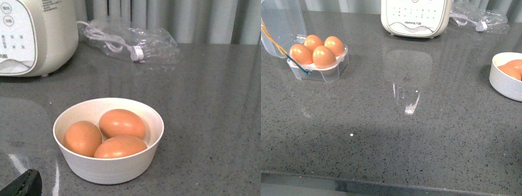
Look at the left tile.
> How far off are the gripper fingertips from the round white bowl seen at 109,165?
163 mm
